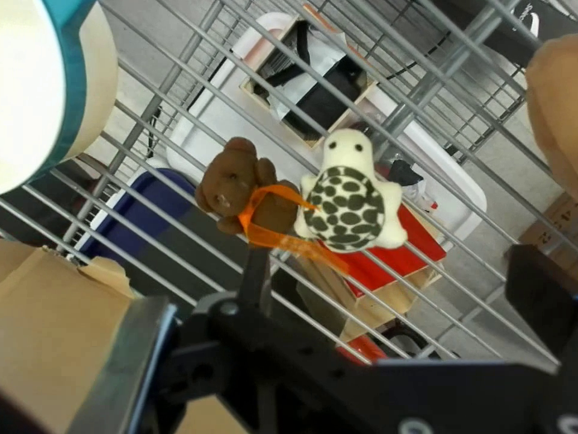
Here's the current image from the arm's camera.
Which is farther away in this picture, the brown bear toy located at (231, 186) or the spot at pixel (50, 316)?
The spot at pixel (50, 316), I'd say.
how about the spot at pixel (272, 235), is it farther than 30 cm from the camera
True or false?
false
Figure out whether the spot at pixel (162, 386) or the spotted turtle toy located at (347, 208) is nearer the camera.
Closer: the spot at pixel (162, 386)
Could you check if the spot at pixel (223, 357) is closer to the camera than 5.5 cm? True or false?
false
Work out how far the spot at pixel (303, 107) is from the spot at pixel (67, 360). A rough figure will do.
It's about 42 cm.
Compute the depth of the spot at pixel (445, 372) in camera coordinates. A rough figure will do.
Its depth is about 10 cm.
